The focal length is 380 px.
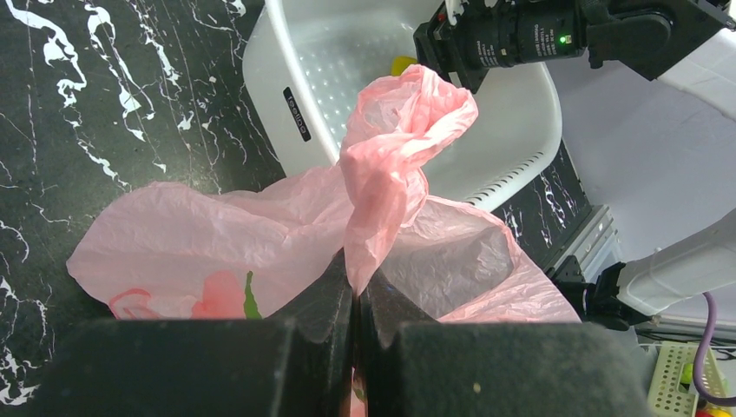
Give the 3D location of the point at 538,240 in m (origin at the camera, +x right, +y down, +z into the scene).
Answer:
(0.315, 0.050, 0.664)

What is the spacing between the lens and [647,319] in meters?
0.53

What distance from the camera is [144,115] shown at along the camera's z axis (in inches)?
13.19

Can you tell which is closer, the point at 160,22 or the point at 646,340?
the point at 160,22

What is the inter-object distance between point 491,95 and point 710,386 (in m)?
0.91

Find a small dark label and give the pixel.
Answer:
(298, 114)

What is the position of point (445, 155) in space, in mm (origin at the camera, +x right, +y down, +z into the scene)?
(121, -82, 539)

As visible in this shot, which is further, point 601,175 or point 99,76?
point 601,175

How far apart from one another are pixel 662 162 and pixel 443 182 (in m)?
0.50

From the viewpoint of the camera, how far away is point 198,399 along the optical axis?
2.9 centimetres

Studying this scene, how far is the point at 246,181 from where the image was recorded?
38.0cm

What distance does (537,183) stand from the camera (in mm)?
682

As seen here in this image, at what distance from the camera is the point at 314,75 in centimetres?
43.9

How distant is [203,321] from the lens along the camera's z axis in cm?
3.4

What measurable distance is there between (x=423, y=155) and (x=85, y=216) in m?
0.31

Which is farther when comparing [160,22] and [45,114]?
[160,22]

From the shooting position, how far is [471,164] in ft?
1.67

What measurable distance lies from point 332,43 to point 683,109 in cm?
61.2
